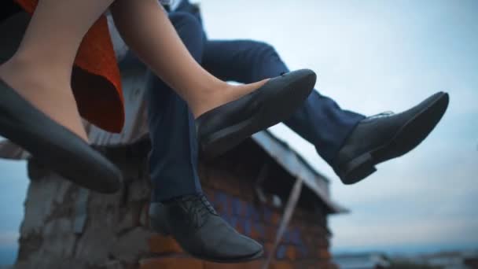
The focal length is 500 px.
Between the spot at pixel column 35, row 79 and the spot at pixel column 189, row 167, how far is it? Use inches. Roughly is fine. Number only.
14
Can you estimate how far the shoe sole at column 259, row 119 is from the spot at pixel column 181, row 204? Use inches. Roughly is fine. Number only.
10
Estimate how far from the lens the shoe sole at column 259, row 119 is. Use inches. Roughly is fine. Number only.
33
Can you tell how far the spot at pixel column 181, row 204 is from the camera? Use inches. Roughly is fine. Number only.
38
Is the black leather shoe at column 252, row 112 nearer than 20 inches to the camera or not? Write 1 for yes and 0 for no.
0
